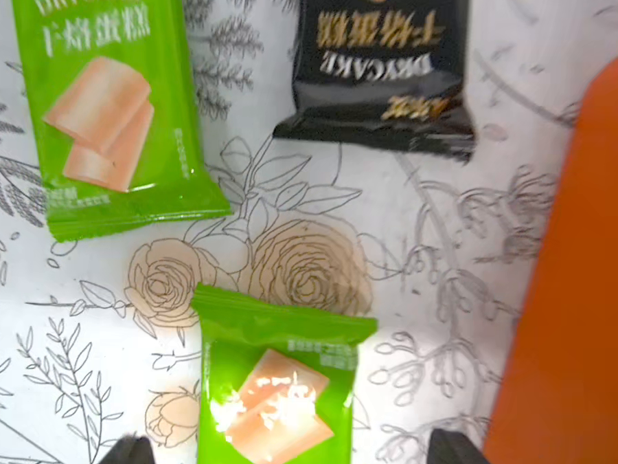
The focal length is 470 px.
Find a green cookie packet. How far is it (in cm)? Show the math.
Position in the image: (277, 352)
Edges: (199, 439), (351, 450)
Span in pixels = sqrt((351 - 199)^2 + (450 - 439)^2) = 152 px
Actual span ≈ 4.3 cm
Distance = focal length * actual span / span in pixels = 470 * 4.3 / 152 = 13.3 cm
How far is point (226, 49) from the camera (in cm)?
13.5
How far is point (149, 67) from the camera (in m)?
0.122
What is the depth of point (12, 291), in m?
0.144
